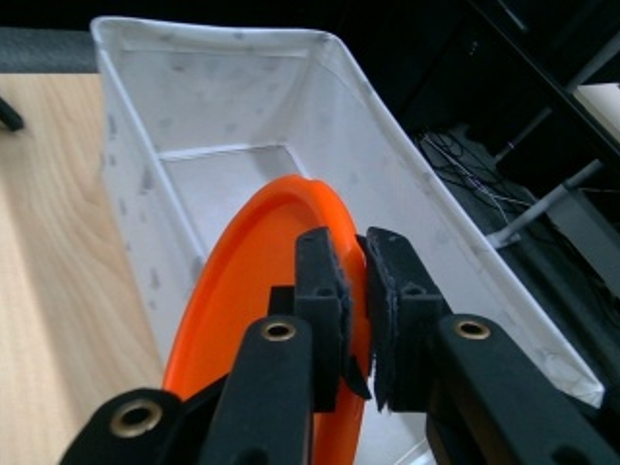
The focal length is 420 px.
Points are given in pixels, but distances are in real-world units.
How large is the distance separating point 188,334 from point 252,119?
1.299 ft

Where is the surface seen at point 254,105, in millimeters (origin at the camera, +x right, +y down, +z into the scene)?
(-72, -165, 548)

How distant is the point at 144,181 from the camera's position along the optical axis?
1.054 ft

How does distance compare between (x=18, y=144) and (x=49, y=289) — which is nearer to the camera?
(x=49, y=289)

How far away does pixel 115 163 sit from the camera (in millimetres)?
399

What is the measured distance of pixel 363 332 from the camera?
0.09 meters

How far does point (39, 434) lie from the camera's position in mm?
346

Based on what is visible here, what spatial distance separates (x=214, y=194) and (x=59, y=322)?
228 millimetres

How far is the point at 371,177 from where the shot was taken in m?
0.51

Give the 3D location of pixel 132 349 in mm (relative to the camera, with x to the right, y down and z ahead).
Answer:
(-172, 114, 408)

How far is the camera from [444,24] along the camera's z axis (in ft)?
4.61

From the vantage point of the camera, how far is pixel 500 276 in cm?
40.0

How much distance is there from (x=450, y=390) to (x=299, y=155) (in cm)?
57.6

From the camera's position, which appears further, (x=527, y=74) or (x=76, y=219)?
(x=527, y=74)

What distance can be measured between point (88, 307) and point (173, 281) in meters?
0.16

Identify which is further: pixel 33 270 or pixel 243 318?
pixel 33 270

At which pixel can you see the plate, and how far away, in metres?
(254, 281), 0.209 metres

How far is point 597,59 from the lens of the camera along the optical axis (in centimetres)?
116.3
